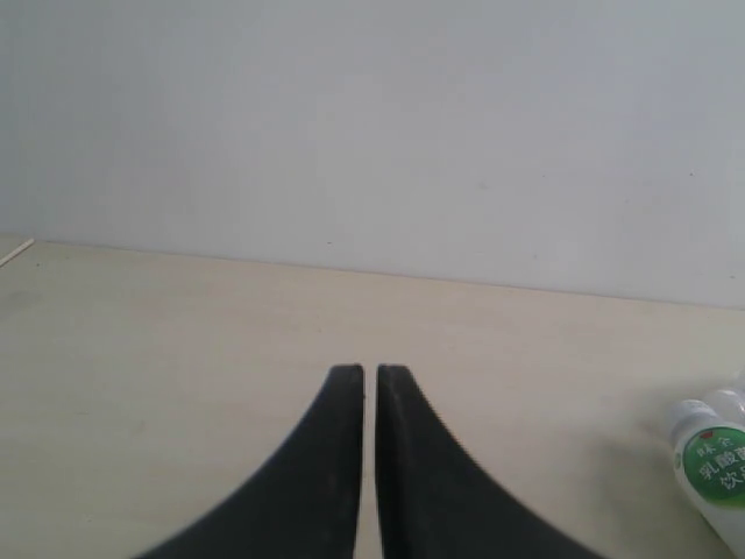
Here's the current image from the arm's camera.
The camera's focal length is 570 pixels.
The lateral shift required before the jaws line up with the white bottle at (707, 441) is 220mm to the right.
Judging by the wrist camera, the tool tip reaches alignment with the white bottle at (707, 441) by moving down.
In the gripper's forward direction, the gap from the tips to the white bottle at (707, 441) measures 213mm.
